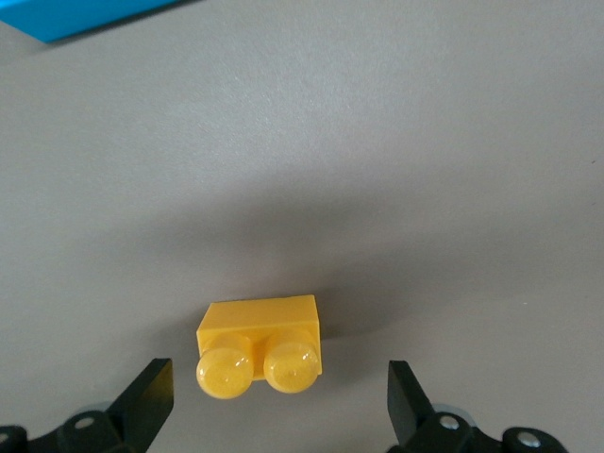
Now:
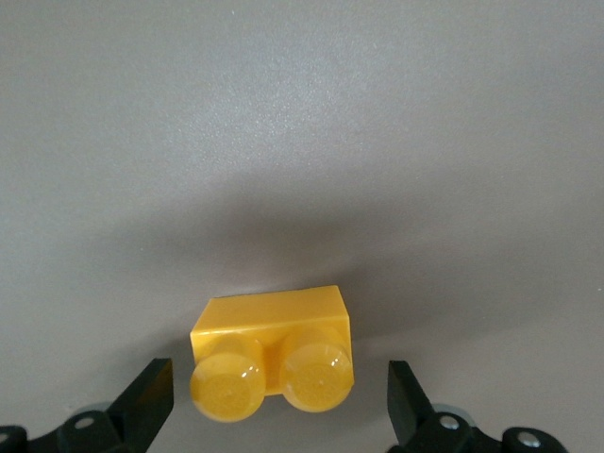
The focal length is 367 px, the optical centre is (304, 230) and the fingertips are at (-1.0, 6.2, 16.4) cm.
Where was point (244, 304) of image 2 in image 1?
[238, 308]
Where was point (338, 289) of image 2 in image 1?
[314, 298]
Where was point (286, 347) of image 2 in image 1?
[269, 344]
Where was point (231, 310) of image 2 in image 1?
[228, 313]
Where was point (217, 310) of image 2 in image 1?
[217, 312]
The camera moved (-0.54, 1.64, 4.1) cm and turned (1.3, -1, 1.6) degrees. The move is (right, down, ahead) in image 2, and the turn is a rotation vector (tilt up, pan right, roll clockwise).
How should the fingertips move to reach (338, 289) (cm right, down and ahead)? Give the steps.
Match in image 1: (314, 298)
Lens distortion: small
With the camera's turn undone = (314, 298) rotated by (-1.3, 1, -1.6) degrees = (322, 306)
Shift in y = 306 − 289 = 17 px
Pixels from centre = 306 − 230 = 76 px
Depth = (focal length × move down − pixels from centre × move ahead) / shift = (367 × 1.64 − 76 × 4.1) / 17 = (601.88 − 311.6) / 17 = 290.28 / 17 = 17.1 cm
Right of the camera = (x − centre x) × depth / focal length = (338 − 304) × 17.1 / 367 = 1.6 cm
Down from the camera = (y − centre y) × depth / focal length = (289 − 230) × 17.1 / 367 = 2.7 cm
From the fingertips = (right, down, depth) − fingertips = (1.6, 2.7, 17.1) − (-1.0, 6.2, 16.4) = (2.6, -3.5, 0.7) cm
Is that point where the fingertips would close? no
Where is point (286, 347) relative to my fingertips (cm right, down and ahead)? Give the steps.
Match in image 1: (269, 344)
Lens distortion: small
With the camera's turn undone = (269, 344) rotated by (-1.3, 1, -1.6) degrees = (279, 354)
Shift in x = 279 − 286 = -7 px, too small to triangulate
Depth by eye ≈ 13.3 cm
Right of the camera = (x − centre x) × depth / focal length = (286 − 304) × 13.3 / 367 = -0.7 cm
Down from the camera = (y − centre y) × depth / focal length = (347 − 230) × 13.3 / 367 = 4.2 cm
From the fingertips = (right, down, depth) − fingertips = (-0.7, 4.2, 13.3) − (-1.0, 6.2, 16.4) = (0.3, -2.0, -3.1) cm
Is that point where the fingertips would close? no
